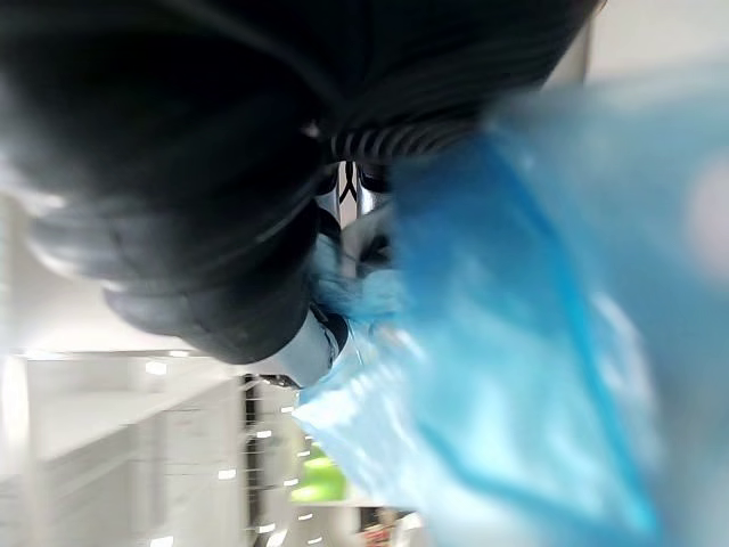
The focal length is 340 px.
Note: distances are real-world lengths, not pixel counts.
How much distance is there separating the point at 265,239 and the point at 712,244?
142 mm

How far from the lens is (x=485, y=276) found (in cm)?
11.0

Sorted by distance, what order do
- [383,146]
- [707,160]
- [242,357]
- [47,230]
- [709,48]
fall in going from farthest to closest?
[709,48], [707,160], [242,357], [383,146], [47,230]

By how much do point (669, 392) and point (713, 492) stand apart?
0.114 feet

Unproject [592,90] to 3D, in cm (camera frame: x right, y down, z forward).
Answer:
(8.3, -6.8, 11.9)

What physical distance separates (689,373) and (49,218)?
0.551 ft

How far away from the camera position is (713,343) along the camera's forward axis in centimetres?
10.8

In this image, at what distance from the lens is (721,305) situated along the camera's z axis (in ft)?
0.35

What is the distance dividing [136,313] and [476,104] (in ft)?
0.26

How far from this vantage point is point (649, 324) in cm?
11.0

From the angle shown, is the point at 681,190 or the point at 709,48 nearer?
the point at 681,190

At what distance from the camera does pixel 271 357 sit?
0.10 m

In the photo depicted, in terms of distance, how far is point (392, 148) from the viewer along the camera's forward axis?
0.240 ft

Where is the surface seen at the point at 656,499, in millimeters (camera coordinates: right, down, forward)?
(93, 66, 104)

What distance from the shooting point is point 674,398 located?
10.9 cm

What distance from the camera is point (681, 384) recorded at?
4.31 inches

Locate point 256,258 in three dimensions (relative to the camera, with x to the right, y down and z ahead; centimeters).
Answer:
(-1.8, -0.5, 6.5)

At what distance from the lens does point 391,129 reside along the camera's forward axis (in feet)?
0.22

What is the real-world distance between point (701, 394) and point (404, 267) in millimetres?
104

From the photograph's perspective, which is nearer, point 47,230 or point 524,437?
point 47,230

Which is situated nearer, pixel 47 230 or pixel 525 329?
pixel 47 230

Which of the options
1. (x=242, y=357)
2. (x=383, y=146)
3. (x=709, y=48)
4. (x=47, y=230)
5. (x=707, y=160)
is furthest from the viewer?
(x=709, y=48)

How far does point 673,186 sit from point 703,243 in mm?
21
